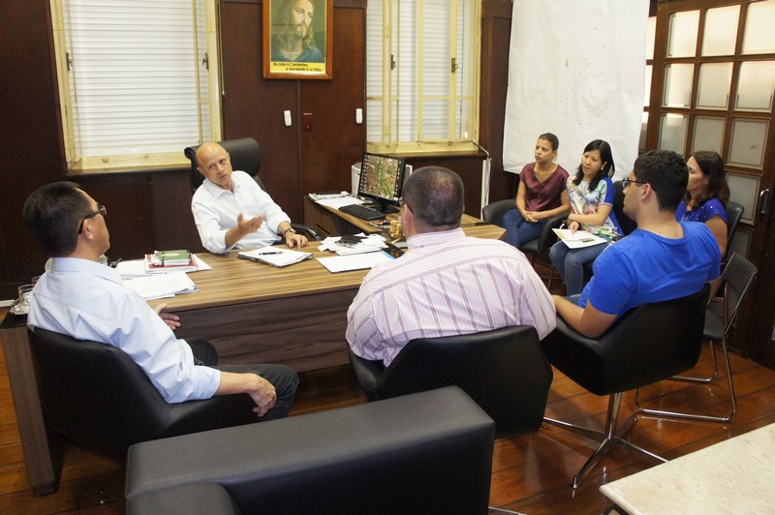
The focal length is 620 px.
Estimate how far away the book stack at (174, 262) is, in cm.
285.2
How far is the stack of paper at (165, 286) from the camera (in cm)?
257.6
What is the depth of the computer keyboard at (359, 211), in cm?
411.7
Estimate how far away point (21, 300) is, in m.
2.324
